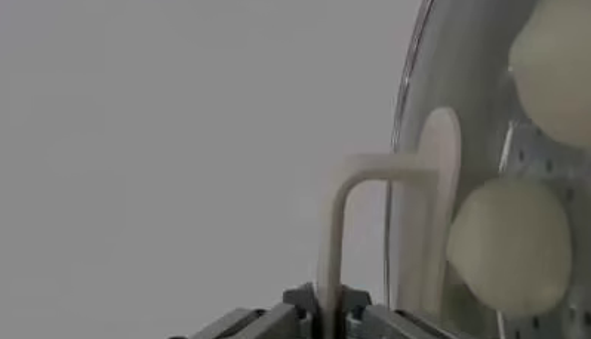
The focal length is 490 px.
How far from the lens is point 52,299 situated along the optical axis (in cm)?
54.6

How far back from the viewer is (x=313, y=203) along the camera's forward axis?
527 millimetres

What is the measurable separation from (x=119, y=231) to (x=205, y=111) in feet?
0.544

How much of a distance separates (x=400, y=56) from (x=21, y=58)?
0.384 m

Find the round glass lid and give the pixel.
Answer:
(443, 83)

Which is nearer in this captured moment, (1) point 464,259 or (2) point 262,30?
(1) point 464,259

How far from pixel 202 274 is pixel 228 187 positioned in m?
0.106

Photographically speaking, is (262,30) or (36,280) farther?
(36,280)

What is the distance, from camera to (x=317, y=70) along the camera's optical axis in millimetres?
490

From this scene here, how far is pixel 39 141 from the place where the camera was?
512 millimetres

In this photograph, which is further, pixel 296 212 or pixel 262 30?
pixel 296 212

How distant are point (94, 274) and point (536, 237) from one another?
1.523 ft

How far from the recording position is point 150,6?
18.26 inches

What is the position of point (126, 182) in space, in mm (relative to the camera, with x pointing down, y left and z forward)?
(14, 179, 516)

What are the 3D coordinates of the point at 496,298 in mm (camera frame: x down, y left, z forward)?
(68, -106, 253)

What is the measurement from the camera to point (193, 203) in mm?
520

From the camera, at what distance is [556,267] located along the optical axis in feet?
0.771

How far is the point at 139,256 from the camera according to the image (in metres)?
0.534
